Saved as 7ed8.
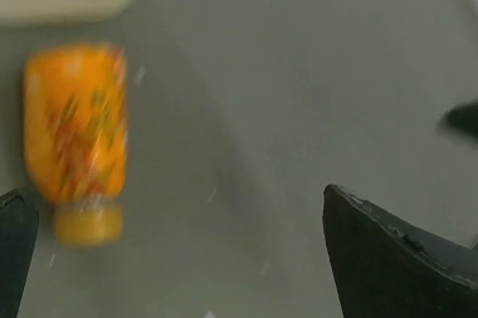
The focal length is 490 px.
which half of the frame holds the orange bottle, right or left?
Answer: Left
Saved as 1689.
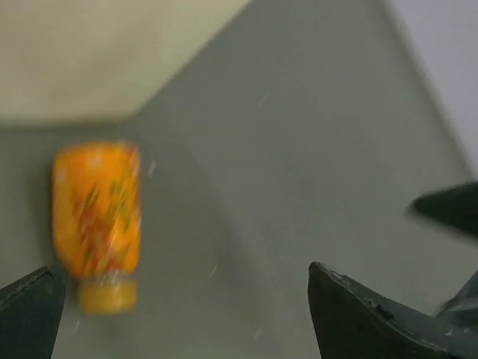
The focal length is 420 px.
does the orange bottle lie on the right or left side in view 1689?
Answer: Left
